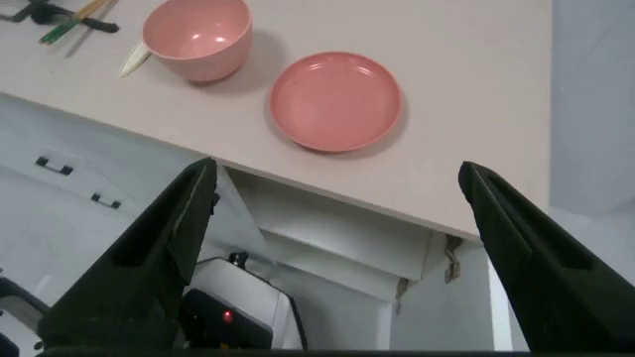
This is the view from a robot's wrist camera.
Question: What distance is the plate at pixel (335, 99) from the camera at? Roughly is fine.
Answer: Roughly 45cm from the viewpoint.

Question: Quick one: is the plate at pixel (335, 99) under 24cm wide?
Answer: Yes

